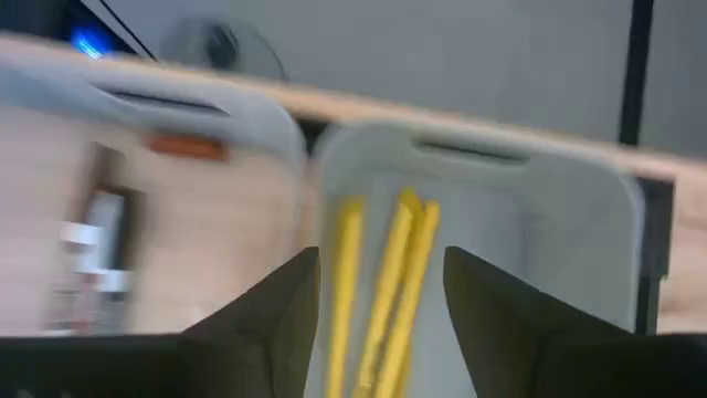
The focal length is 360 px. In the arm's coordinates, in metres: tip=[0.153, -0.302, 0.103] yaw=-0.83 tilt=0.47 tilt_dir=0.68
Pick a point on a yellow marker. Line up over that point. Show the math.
Yellow marker: pixel (345, 272)
Spot straight below the gripper: (362, 251)
Offset right in the picture ≈ -0.010 m
Offset up in the picture ≈ -0.012 m
Picture right, in the arm's axes = (cos(yaw), sin(yaw)) = (cos(-0.83), sin(-0.83)) = (0.675, -0.738)
Picture up, in the arm's axes = (-sin(yaw), cos(yaw)) = (0.738, 0.675)
Move = offset right · picture right + offset up · picture up = -0.010 · (0.675, -0.738) + (-0.012) · (0.738, 0.675) = (-0.016, -0.001) m
Target = tip + move = (0.153, -0.302) + (-0.016, -0.001) = (0.137, -0.303) m
Distance to move = √((-0.016)² + (-0.001)²) = 0.016 m
Lined up to begin with (within 0.02 m)? 0.016 < 0.02, so yes
